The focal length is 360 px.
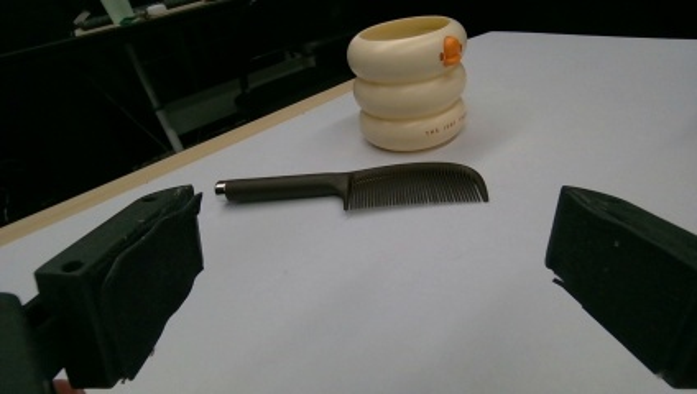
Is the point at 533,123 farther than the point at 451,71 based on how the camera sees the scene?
Yes

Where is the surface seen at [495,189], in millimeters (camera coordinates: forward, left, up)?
(264, -109, 6)

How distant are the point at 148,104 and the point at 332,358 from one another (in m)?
1.76

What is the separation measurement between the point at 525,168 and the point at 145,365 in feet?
0.94

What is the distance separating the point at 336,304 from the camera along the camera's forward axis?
0.20 metres

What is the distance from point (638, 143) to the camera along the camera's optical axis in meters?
0.28

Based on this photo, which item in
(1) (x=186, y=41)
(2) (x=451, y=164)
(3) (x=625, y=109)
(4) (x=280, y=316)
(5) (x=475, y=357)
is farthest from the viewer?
(1) (x=186, y=41)

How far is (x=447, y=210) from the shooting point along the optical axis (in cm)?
25.3

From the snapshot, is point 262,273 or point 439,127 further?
point 439,127

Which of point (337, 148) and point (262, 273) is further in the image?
point (337, 148)

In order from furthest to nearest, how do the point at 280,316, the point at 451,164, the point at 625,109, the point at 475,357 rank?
the point at 625,109 → the point at 451,164 → the point at 280,316 → the point at 475,357

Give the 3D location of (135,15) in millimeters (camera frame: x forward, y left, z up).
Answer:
(1070, 645, 551)

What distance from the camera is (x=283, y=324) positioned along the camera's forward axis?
19.8cm

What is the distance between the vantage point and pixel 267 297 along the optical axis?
21.5 cm

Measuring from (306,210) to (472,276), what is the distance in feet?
0.44

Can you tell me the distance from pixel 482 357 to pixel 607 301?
0.349ft

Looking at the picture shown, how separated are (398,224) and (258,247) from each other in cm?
10.1

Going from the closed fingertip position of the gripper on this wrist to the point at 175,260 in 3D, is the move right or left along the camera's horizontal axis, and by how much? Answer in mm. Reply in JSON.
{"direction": "left", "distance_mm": 49}

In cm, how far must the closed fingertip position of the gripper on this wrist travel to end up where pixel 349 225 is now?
14.8

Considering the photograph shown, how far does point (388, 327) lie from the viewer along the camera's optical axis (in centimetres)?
18.5

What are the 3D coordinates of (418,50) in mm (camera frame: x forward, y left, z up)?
(273, -54, 113)

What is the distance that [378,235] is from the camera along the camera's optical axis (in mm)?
244

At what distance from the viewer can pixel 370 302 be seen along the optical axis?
0.20 meters

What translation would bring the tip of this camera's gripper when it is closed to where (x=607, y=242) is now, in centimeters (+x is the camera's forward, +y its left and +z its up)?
(-4.0, -4.3, -0.7)

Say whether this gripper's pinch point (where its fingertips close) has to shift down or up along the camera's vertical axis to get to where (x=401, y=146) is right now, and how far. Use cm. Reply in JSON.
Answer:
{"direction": "up", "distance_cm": 4.7}

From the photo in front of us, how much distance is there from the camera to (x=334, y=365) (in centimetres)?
17.3

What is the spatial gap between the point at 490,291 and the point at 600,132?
207 mm
